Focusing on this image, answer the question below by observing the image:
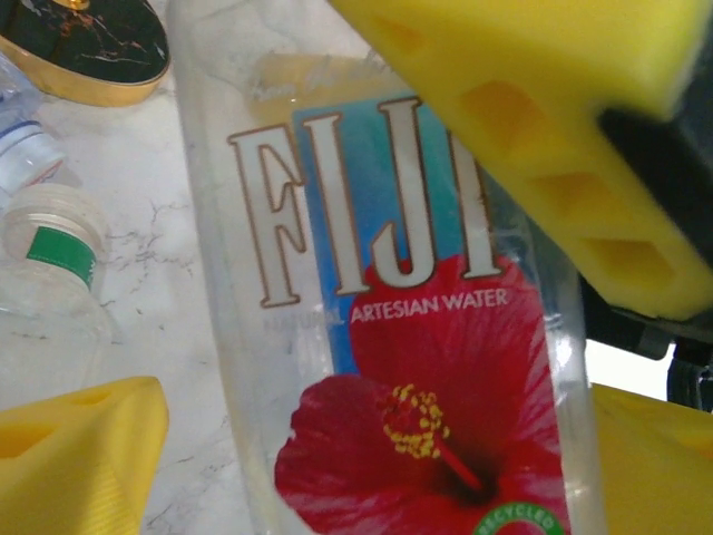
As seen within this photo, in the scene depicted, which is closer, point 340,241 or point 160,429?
point 340,241

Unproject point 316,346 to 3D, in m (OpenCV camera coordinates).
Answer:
(-0.005, 0.011, 0.062)

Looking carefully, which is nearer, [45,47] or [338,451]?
[338,451]

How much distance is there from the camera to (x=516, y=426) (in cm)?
5.7

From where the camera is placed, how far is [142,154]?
11.51 inches

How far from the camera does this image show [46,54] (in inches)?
9.77

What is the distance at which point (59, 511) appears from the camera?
6.4 cm

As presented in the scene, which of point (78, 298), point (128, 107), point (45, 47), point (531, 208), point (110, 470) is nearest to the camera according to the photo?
point (531, 208)

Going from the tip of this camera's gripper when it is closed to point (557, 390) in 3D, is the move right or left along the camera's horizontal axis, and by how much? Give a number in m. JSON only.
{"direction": "right", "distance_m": 0.026}

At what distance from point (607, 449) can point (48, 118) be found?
309mm

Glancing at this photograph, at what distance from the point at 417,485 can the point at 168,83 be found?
37.3cm

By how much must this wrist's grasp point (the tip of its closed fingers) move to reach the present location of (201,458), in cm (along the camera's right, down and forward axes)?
(-8.1, 7.1, 13.1)

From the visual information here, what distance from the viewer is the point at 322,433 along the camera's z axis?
6.3cm

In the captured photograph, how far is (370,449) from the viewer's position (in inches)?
2.42

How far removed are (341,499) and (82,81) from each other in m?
0.297

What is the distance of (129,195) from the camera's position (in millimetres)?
270

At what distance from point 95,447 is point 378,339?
51mm

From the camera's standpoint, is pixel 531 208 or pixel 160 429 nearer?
pixel 531 208

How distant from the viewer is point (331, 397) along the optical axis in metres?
0.062

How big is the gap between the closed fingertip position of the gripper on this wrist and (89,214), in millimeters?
173

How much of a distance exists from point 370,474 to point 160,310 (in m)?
0.220

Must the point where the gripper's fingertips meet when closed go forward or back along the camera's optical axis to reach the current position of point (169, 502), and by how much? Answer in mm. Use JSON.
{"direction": "forward", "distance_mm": 110}

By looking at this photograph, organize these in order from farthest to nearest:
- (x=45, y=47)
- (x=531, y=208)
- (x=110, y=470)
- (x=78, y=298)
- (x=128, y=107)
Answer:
1. (x=128, y=107)
2. (x=45, y=47)
3. (x=78, y=298)
4. (x=110, y=470)
5. (x=531, y=208)

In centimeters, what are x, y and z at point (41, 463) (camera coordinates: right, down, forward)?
(-4.4, 2.8, 6.1)

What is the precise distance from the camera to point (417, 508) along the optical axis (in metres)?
0.061

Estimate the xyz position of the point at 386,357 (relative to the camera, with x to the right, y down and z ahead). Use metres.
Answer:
(0.004, 0.013, 0.060)
